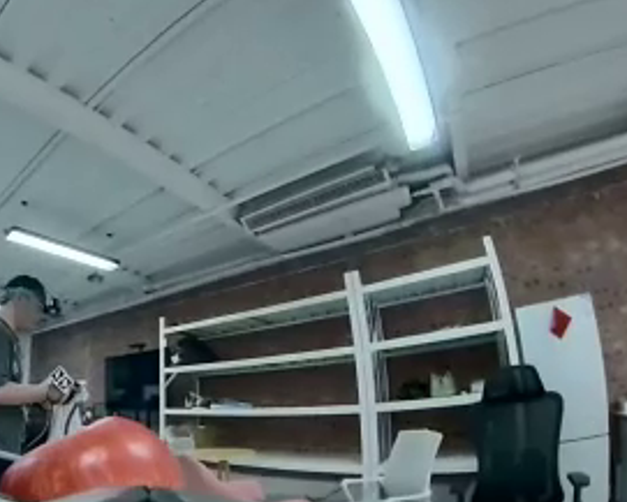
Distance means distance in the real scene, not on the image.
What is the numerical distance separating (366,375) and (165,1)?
2.333 meters

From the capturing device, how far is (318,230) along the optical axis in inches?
118.86

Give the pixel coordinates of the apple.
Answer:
(91, 463)

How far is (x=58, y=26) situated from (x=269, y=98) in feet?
3.898

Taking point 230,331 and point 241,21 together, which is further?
point 230,331

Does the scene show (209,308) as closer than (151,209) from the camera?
No

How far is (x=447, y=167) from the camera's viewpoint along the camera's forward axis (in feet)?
9.158

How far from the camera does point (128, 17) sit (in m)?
1.309

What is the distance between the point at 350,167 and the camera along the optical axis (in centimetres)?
264.9

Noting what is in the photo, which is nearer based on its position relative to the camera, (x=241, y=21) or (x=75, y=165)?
(x=241, y=21)

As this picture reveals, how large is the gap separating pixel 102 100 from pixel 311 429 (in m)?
2.808

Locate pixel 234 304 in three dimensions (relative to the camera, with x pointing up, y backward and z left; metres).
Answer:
(-0.539, -3.521, 0.776)

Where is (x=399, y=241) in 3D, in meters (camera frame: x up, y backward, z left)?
(0.081, -3.151, -0.715)

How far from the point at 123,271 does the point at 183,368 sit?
5.414 feet

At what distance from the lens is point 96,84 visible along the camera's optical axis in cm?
153.7

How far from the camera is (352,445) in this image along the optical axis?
2.609m

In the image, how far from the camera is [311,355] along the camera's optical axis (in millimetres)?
2497

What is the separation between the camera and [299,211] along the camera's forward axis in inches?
109.29
